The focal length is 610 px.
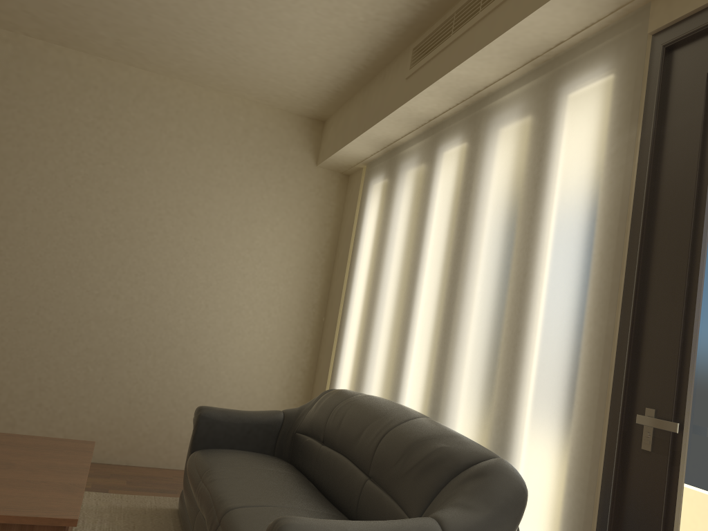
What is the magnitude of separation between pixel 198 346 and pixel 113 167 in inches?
59.7

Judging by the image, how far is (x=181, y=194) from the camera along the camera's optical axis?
15.9ft

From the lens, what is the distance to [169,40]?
4.19 m

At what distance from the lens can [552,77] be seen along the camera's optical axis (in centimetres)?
273

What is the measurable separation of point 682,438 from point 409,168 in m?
2.58

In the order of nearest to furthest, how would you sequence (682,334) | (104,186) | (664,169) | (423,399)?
(682,334) < (664,169) < (423,399) < (104,186)

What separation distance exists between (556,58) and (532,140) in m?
0.37

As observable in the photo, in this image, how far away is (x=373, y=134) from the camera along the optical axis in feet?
13.8

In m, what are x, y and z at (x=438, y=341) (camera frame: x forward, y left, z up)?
(3.23, -0.44, -0.40)

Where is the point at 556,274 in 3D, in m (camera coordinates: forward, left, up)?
(2.43, -0.81, -0.03)

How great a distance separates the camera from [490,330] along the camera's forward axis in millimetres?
2793

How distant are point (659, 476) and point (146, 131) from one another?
4223 mm

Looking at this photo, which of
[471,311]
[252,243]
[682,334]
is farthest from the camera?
[252,243]

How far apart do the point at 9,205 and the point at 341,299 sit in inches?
99.8

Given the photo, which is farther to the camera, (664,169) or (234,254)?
(234,254)

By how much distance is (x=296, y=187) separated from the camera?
518 cm

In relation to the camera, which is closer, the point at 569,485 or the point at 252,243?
the point at 569,485

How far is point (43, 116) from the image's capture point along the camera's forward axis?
4.53 meters

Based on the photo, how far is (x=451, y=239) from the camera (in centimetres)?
332

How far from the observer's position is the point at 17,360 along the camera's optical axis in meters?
4.38

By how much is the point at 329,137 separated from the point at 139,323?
2.10 m

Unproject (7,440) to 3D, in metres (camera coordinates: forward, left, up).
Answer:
(2.85, 1.61, -0.81)

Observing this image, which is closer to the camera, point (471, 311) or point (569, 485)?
point (569, 485)
